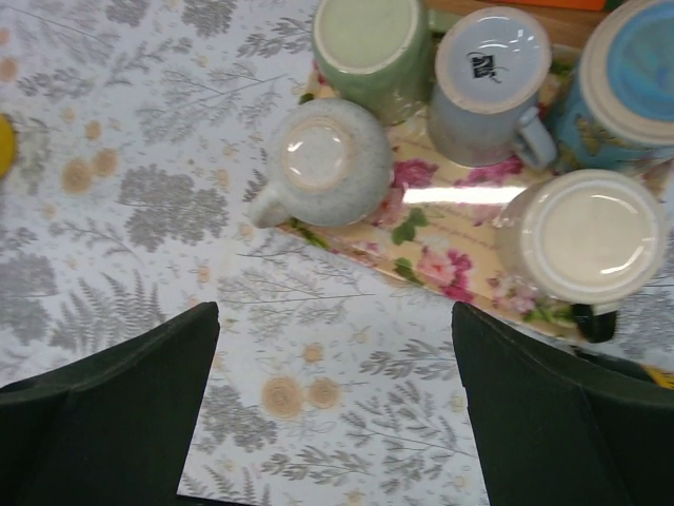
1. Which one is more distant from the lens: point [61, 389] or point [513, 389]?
point [513, 389]
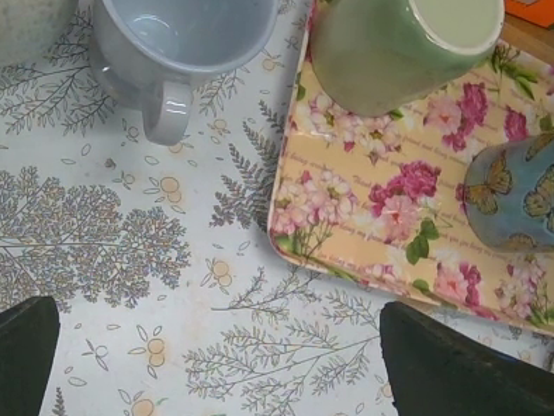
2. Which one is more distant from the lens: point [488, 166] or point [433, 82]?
point [488, 166]
